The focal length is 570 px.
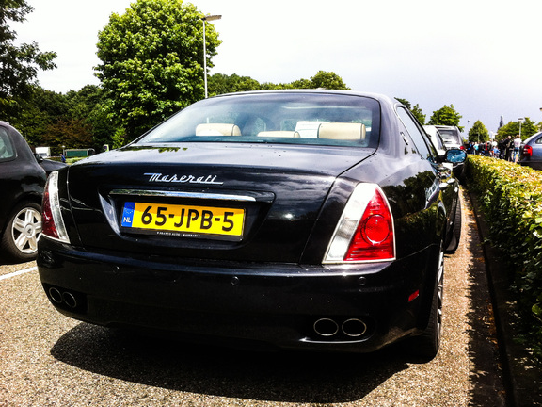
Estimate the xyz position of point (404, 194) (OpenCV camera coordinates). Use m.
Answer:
(0.65, -0.04, 2.79)

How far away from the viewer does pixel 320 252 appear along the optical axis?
8.07 ft

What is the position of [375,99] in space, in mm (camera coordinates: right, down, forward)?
(691, -685, 3773)

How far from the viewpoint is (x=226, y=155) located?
2.84m

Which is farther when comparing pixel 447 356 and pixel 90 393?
pixel 447 356

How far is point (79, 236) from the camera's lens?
9.36ft

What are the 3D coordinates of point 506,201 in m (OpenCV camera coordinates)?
(2.41, -0.02, 5.83)

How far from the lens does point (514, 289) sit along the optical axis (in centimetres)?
431

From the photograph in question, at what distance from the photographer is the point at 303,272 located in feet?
8.01

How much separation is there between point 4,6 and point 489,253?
98.3ft

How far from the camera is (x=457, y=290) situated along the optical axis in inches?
201

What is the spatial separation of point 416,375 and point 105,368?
1.69 metres

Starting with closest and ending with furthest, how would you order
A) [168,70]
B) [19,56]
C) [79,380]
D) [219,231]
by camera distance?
1. [219,231]
2. [79,380]
3. [19,56]
4. [168,70]

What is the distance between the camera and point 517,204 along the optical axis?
5144mm

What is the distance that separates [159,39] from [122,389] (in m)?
38.7

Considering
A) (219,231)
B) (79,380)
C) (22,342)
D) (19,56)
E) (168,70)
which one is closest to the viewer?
(219,231)

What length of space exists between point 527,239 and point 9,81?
31.5 meters

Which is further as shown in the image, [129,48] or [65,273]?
[129,48]

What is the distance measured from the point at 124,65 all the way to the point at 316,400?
128ft

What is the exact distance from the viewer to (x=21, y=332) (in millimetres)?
3867

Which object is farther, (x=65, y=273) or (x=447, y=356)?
(x=447, y=356)

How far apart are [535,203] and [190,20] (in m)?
39.3

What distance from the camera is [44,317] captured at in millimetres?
4210
